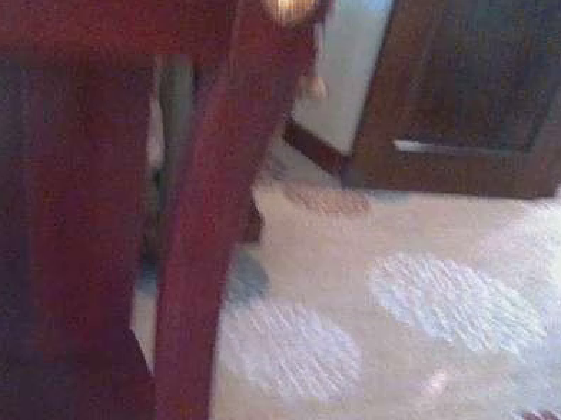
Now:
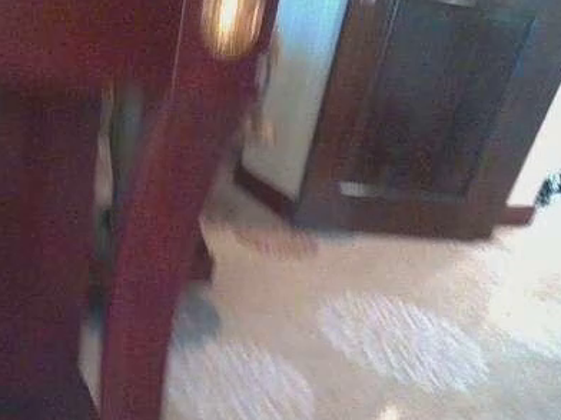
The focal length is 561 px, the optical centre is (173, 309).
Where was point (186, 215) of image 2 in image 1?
[240, 183]
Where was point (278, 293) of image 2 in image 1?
[327, 253]
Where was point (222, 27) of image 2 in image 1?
out of view
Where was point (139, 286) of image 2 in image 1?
[192, 250]
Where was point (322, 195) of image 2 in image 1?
[376, 151]
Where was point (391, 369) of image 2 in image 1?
[442, 332]
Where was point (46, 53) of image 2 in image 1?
[107, 27]
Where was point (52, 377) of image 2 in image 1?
[104, 335]
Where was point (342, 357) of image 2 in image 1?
[391, 319]
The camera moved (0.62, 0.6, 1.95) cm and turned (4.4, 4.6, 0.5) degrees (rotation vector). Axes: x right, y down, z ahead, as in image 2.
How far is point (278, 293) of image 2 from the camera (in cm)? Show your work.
In image 1: (327, 253)
Lens distortion: small
With the camera's turn undone = (327, 253) rotated by (-4.4, -4.6, -0.5) degrees = (279, 296)
Parallax in y = 296 - 293 = 3 px, too small to triangulate
Estimated depth ≈ 160.5 cm
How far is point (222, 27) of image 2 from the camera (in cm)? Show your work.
In image 1: out of view, so can't triangulate
Estimated depth ≈ 36.3 cm
